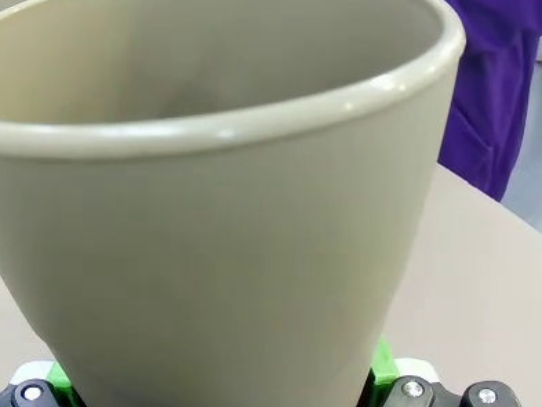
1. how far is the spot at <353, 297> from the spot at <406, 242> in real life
~0.5 in
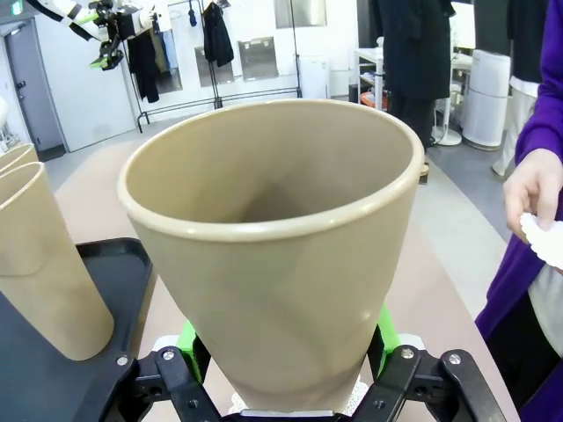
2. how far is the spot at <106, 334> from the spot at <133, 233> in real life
~6.3 in
